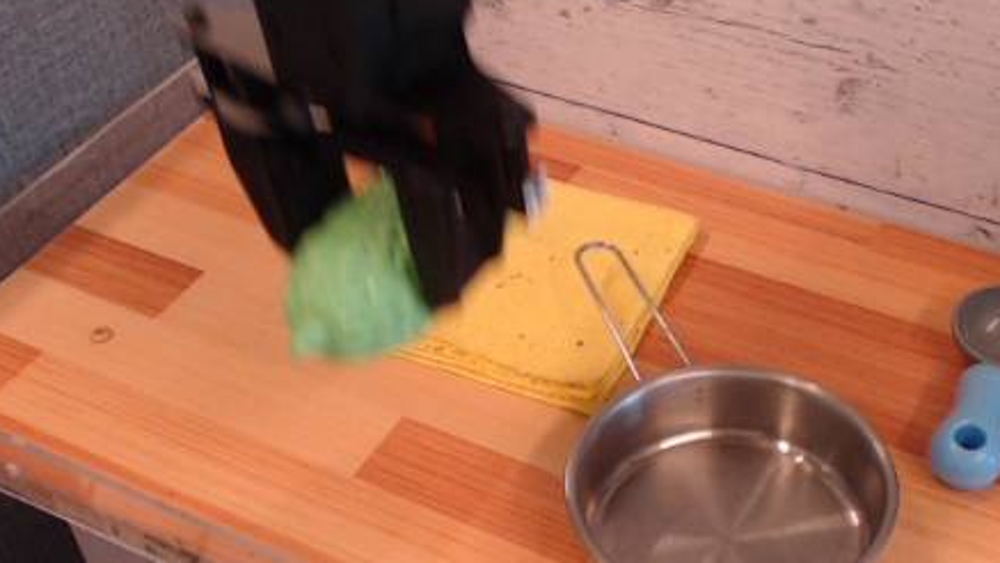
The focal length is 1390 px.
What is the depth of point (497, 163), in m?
0.331
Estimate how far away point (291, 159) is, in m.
0.359
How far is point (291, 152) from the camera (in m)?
0.358
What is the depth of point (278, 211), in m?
0.365
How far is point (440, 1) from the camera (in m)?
0.330
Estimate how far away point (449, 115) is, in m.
0.316
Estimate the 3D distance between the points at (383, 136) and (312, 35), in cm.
3.7
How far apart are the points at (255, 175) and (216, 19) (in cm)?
3.9
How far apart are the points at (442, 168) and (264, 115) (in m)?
0.055
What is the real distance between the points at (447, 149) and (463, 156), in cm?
0.4
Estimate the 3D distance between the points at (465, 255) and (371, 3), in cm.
7.6
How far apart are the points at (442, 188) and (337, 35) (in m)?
0.041
